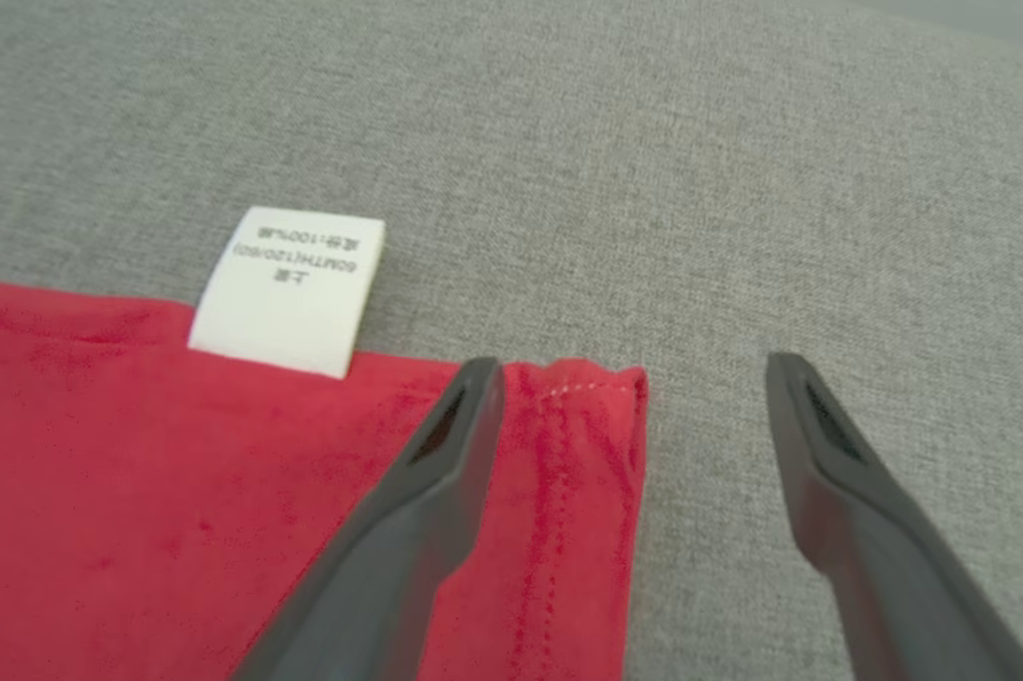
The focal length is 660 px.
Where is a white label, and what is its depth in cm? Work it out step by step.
Location: (289, 293)
Opposite edges: (271, 365), (302, 211)
Size in the image = sqrt((302 - 271)^2 + (365 - 211)^2) = 157 px
True size ≈ 3.1 cm
Distance from the camera = focal length * true size / size in the image = 660 * 3.1 / 157 = 13.0 cm
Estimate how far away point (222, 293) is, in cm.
12.1
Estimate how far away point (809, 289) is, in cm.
15.8
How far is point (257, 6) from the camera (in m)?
0.180
